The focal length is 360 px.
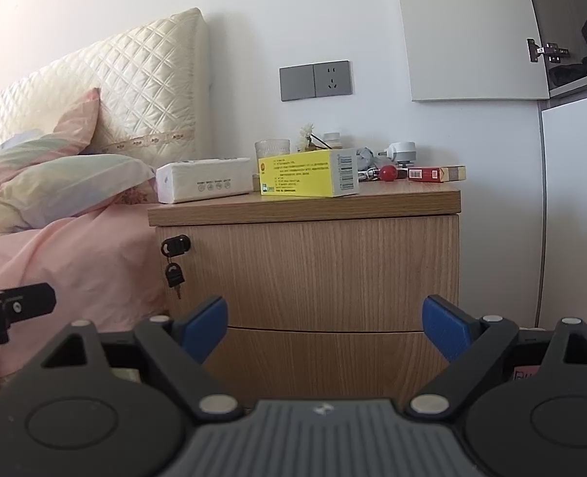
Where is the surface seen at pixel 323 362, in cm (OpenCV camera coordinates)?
(3.6, 16.3, 45.3)

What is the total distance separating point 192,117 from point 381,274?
60.5 centimetres

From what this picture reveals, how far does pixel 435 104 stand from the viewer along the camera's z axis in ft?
2.463

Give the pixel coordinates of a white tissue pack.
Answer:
(205,181)

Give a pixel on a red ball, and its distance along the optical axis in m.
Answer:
(386, 172), 0.596 m

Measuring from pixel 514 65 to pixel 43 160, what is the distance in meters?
1.058

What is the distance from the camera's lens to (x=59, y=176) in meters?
0.515

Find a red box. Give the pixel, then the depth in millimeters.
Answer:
(435, 173), 485 millimeters

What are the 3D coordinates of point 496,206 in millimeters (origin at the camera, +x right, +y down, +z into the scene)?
(485, -71, 767)

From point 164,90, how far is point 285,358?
2.143ft

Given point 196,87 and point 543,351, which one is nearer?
point 543,351

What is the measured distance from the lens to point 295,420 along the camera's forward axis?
2.16 inches

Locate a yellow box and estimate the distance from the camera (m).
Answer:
(307,173), 0.414 m

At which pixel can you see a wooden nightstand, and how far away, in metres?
(319, 273), 0.426 metres

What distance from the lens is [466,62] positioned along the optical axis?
27.09 inches

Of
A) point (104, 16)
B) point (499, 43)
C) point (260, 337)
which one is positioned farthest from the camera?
point (104, 16)

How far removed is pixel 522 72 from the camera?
2.142 feet

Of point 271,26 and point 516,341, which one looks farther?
point 271,26

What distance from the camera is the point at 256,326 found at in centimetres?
46.7

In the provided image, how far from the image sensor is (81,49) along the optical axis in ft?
2.742

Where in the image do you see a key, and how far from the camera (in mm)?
[173,275], 458 mm

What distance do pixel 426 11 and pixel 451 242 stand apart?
63.0 cm

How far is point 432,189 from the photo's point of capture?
39.8cm
